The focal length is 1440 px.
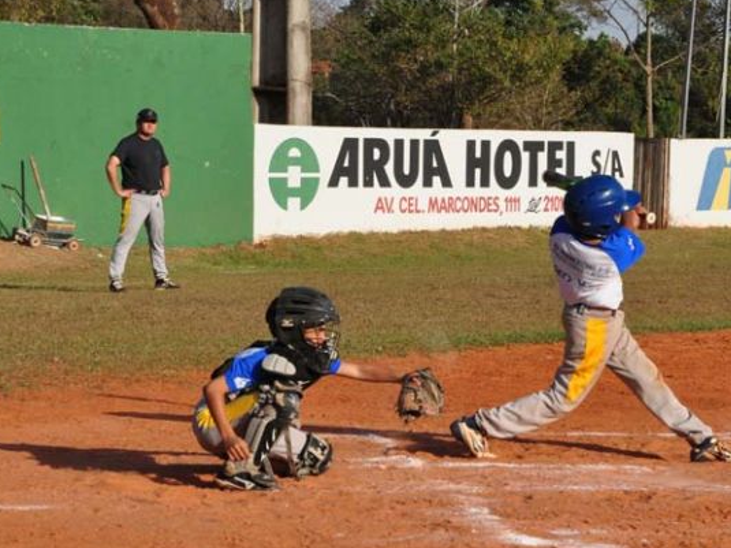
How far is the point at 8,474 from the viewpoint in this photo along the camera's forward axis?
750 centimetres

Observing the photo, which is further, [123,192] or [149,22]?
[149,22]

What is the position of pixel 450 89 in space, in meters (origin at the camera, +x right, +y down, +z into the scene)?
(2.12, -4.61, 36.03)

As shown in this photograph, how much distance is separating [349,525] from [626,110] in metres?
39.5

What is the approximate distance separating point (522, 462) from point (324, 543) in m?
1.96

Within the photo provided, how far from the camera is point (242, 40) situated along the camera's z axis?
23183mm

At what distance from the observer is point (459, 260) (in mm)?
23201

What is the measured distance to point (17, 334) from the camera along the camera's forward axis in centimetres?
1276

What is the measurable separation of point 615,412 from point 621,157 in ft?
62.5

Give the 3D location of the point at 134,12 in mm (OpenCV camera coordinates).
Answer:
(-7321, -8279, 46028)

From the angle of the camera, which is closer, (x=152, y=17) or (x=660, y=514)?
(x=660, y=514)

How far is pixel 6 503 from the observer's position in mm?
6882

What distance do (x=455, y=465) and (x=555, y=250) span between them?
1.28 meters

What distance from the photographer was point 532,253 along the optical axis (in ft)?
79.6

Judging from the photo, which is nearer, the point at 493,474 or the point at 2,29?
the point at 493,474

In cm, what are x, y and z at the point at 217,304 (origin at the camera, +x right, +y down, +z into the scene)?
(-157, 32, 1543)

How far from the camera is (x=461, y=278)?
19.3 m

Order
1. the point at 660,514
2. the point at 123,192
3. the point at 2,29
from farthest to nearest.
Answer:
the point at 2,29, the point at 123,192, the point at 660,514

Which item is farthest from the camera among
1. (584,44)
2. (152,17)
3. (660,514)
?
(584,44)

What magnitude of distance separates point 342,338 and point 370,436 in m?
4.12

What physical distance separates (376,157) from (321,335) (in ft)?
57.4

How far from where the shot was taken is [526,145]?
26.2 metres

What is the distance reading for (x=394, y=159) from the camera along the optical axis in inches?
967
